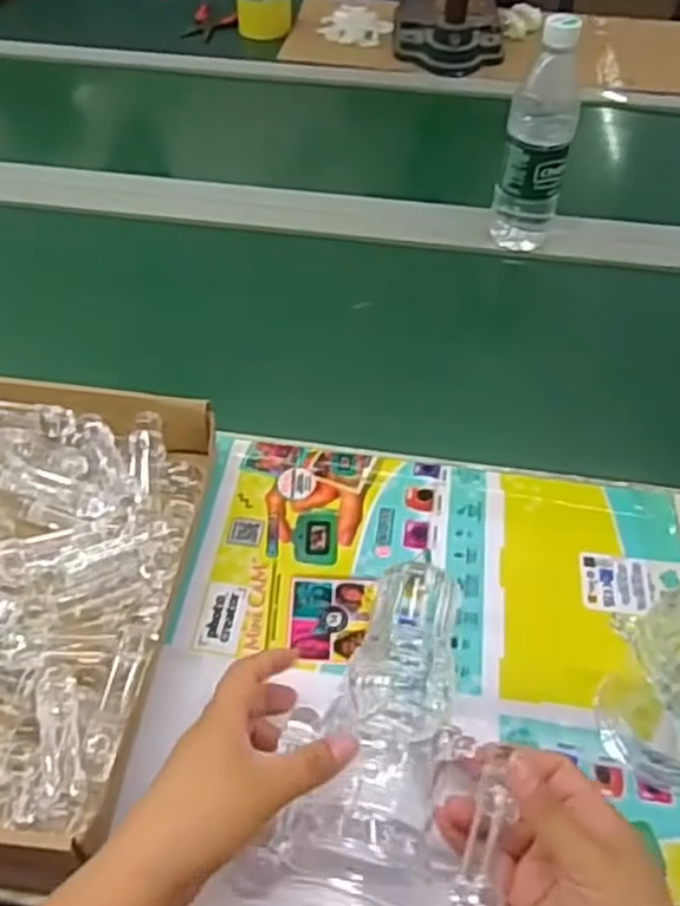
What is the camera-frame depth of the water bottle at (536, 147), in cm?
77.7
